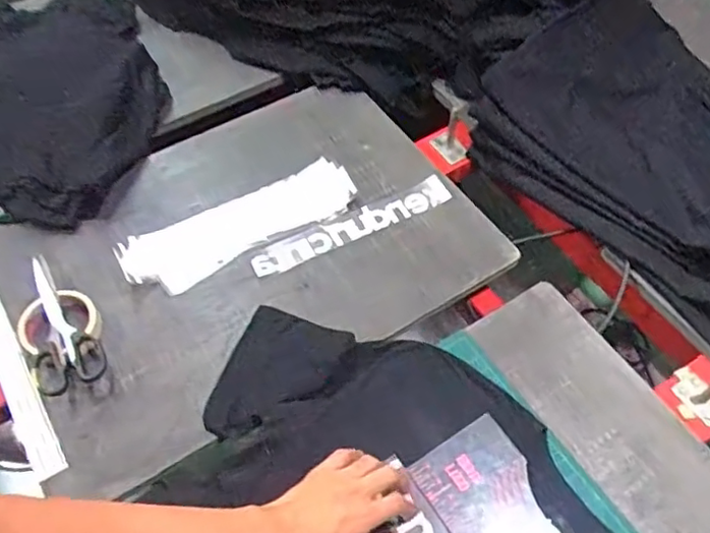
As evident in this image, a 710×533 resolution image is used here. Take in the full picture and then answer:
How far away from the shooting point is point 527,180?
96.4 cm

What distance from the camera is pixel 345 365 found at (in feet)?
2.531

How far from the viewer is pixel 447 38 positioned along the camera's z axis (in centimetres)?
100.6

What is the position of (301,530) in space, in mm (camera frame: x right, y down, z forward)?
(-48, 235, 570)

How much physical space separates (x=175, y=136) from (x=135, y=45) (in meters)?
0.193

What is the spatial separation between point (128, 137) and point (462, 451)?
2.487 ft

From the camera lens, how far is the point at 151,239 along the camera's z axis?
88.1 centimetres

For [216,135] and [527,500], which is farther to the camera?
[216,135]

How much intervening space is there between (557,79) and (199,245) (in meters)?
0.572

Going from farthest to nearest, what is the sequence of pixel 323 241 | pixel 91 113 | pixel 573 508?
pixel 91 113 > pixel 323 241 > pixel 573 508

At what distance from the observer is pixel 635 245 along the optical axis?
857mm

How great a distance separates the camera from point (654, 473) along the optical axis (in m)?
0.714

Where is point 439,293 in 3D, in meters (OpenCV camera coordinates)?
(0.112, 0.035, 0.841)

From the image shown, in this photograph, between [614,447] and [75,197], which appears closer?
[614,447]

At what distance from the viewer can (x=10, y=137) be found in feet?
3.604

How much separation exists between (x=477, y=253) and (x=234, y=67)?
0.585 meters

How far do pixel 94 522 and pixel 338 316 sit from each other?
382mm

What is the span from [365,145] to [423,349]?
352mm

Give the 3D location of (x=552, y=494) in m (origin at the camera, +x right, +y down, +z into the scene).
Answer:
(0.213, 0.245, 0.688)

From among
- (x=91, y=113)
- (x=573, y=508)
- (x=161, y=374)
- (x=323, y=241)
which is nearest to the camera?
(x=573, y=508)

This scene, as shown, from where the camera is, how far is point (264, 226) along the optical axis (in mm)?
882

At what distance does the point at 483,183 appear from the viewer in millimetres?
985
